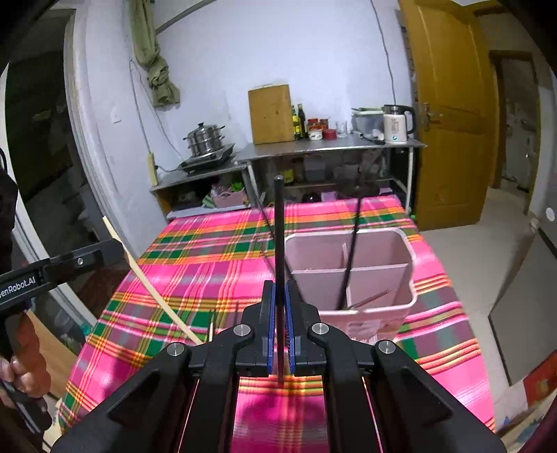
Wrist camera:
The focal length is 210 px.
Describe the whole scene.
A table covered with a bright striped cloth holds a white container with dark sticks in it, and black gripper parts reach in at the front. Behind it, a counter along a white wall holds a metal pot, bottles and an electric kettle. A yellow-brown door stands open on the right, and part of a hand is visible on the left.

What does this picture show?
It shows black gripper parts over a table with a striped cloth and a white container, in a kitchen-like room.

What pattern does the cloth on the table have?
The cloth has colourful stripes, with a lot of pink and red.

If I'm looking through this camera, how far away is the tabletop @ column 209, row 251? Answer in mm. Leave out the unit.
517

